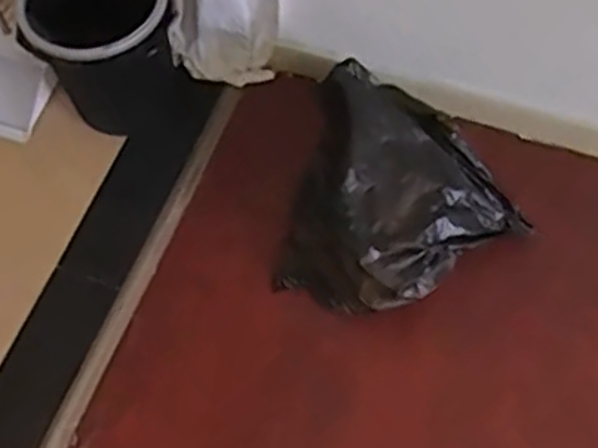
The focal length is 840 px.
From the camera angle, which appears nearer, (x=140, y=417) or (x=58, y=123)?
(x=140, y=417)

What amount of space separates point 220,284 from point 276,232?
0.15 m

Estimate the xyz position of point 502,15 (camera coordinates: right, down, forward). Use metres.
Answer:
(0.408, -0.418, 1.678)

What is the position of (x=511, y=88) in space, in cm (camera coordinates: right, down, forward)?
(44.9, -28.8, 177.1)

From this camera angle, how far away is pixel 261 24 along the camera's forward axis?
179.0cm

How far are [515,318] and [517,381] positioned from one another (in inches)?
4.98

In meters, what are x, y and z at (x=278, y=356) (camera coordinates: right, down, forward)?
(-0.038, 0.241, 1.519)

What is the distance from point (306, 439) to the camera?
1.45 metres

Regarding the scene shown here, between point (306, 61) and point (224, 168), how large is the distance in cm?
30.3

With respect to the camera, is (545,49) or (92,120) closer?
(545,49)

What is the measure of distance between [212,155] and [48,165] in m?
0.49

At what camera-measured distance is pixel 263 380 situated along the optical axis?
149.8cm

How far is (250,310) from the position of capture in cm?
157.5

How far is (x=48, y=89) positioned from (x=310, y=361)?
0.88m

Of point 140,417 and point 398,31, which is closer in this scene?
point 140,417

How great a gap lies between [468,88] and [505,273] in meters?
0.42

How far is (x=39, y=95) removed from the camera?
188.0cm

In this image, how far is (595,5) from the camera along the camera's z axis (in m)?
1.65

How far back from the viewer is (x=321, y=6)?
1685 millimetres

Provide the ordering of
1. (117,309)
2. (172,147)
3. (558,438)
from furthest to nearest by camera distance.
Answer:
(172,147), (117,309), (558,438)

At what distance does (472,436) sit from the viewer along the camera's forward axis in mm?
1449

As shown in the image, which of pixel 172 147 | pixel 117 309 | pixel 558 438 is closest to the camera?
pixel 558 438

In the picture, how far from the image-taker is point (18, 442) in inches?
73.52
